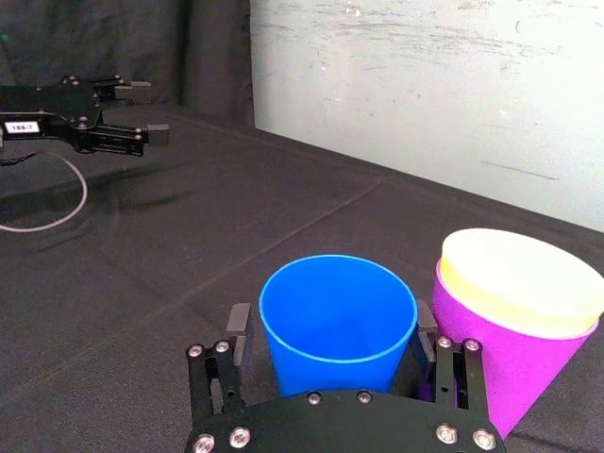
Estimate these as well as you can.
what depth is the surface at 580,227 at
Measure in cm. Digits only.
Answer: 36.9
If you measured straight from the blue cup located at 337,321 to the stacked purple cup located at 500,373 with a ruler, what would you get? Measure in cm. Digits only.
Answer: 7.9
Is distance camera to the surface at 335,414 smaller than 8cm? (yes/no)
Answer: No
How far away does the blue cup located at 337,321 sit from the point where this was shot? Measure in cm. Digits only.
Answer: 19.5
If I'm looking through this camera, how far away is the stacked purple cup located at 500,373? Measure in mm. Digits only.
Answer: 143
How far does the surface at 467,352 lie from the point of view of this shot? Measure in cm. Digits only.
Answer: 14.9
